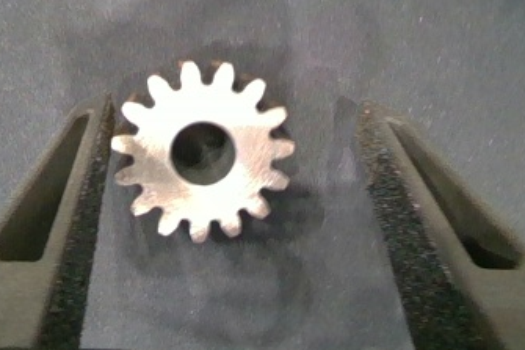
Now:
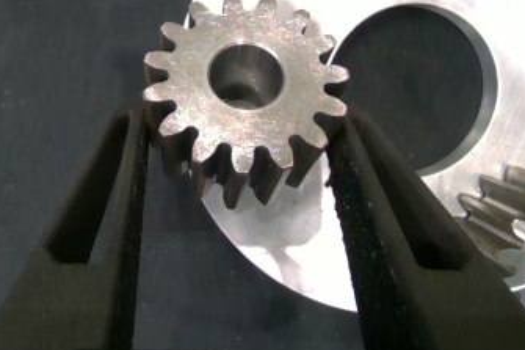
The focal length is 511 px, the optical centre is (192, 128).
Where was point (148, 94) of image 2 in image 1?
moved
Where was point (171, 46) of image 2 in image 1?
on the gripper
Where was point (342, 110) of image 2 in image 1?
on the gripper
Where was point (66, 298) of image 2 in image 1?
on the gripper
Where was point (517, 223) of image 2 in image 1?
out of view
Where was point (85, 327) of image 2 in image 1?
on the gripper
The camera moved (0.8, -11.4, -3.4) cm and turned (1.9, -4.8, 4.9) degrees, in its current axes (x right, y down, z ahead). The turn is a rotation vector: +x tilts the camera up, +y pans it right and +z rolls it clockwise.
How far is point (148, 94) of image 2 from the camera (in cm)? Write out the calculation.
Same point in image 1: it moved, so can't triangulate
Estimated depth ≈ 10.6 cm
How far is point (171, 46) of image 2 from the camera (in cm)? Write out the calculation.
Same point in image 1: it moves with the camera, so can't triangulate
Estimated depth ≈ 11.7 cm
